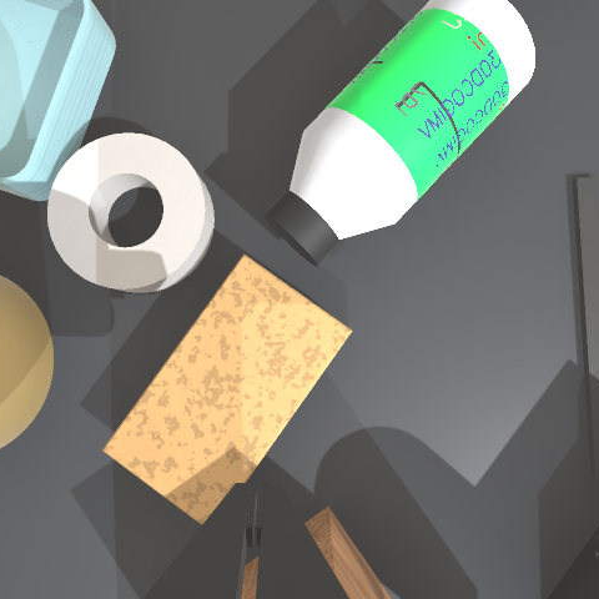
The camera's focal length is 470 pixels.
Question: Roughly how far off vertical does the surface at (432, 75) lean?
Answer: 89°

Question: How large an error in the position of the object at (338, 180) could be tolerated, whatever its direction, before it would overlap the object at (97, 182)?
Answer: 3 centimetres

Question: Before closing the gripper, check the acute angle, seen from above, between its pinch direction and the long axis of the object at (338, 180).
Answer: 46°

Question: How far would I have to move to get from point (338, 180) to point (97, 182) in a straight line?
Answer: 10 centimetres

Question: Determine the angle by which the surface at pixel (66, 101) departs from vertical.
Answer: 0°

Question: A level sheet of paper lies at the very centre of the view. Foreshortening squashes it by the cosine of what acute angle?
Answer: 4°

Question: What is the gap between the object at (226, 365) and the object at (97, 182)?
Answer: 2 centimetres

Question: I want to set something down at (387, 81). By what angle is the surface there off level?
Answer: 24°

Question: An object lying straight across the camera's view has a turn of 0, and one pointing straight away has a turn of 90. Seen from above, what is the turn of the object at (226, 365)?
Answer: 55°

